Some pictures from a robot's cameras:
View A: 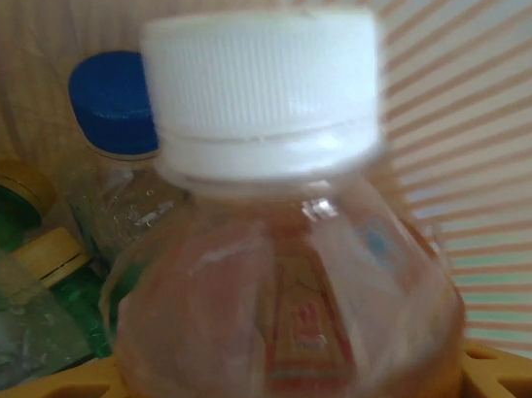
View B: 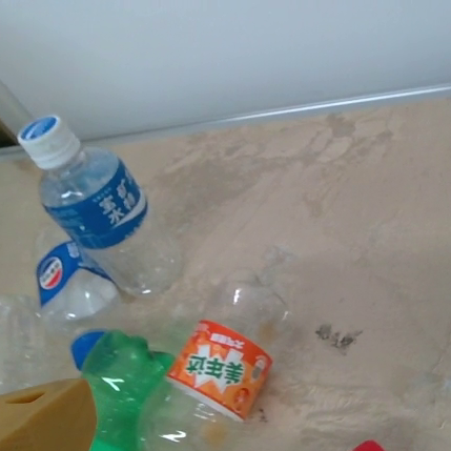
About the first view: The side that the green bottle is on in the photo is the left.
